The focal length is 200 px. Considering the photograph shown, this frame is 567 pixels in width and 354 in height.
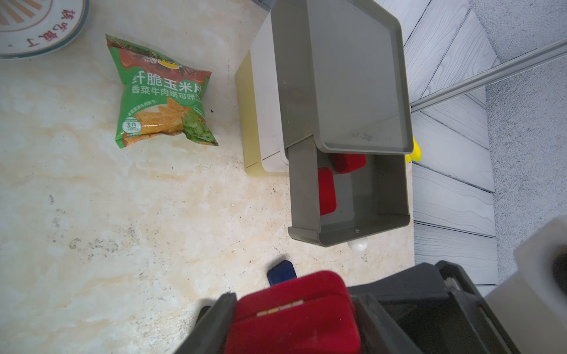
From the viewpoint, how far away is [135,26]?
296 millimetres

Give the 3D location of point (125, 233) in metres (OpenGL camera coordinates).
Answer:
(-0.230, -0.059, -0.275)

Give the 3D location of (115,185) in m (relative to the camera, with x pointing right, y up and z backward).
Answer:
(-0.241, 0.003, -0.273)

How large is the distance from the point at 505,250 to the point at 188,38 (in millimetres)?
948

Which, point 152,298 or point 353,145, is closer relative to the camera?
point 353,145

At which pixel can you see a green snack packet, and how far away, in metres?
[162, 95], 0.266 metres

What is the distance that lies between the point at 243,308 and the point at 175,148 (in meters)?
0.307

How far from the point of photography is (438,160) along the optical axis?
0.714m

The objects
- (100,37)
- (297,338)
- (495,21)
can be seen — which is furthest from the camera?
(495,21)

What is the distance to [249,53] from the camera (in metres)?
0.323

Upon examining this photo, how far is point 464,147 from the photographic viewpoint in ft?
2.192

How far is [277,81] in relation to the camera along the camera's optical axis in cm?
26.0

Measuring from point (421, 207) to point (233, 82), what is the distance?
2.449ft

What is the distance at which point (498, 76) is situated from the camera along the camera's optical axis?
59.4 centimetres

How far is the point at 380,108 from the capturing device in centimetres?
28.1

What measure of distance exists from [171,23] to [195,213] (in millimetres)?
294

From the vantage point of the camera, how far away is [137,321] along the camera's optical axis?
276 mm

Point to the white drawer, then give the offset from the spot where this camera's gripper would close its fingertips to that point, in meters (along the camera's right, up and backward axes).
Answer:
[263, 107], offset (-0.040, 0.164, -0.202)

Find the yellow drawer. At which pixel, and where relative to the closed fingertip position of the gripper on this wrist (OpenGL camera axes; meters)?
(243, 107), offset (-0.083, 0.186, -0.262)

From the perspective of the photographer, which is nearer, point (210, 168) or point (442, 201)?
point (210, 168)
